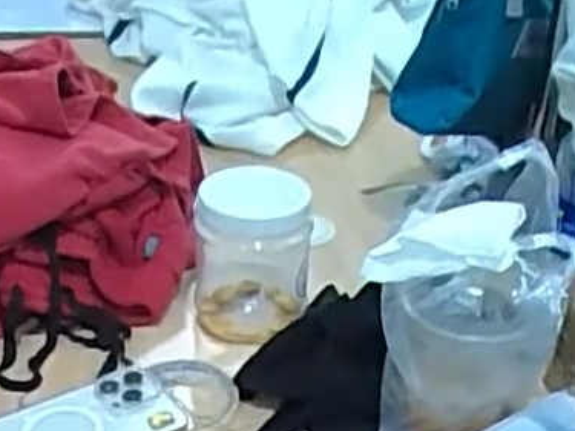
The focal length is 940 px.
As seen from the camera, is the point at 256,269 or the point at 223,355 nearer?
the point at 223,355

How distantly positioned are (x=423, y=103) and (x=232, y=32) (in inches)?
17.62

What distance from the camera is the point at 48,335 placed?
30.91 inches

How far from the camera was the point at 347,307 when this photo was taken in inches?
30.43

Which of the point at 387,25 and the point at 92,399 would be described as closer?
the point at 92,399

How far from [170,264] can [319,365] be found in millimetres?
162

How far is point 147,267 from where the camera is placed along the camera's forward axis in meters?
0.81

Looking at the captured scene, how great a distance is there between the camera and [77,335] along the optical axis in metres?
0.79

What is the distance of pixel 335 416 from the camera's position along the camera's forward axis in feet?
2.31

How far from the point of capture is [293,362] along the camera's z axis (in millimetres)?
759

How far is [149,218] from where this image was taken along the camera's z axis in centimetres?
84.0

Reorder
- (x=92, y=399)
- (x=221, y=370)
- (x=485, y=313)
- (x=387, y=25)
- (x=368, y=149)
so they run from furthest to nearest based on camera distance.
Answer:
(x=387, y=25) > (x=368, y=149) > (x=221, y=370) > (x=92, y=399) > (x=485, y=313)

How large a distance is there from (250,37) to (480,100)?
0.46 meters

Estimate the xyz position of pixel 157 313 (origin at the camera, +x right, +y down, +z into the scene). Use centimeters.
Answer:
(-11.0, 8.3, 80.0)

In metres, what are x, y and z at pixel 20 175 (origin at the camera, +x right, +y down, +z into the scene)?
(-0.211, -0.032, 0.755)

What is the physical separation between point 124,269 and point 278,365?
0.16m

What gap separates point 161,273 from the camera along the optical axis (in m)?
0.81

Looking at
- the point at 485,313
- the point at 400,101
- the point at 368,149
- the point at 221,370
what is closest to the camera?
the point at 485,313

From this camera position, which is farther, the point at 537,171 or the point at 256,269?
the point at 256,269

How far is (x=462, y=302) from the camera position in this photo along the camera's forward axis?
1.968ft

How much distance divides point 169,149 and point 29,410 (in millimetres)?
280

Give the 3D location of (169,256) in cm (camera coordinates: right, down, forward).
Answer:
(-10.3, 3.6, 82.8)

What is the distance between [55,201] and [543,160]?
15.28 inches
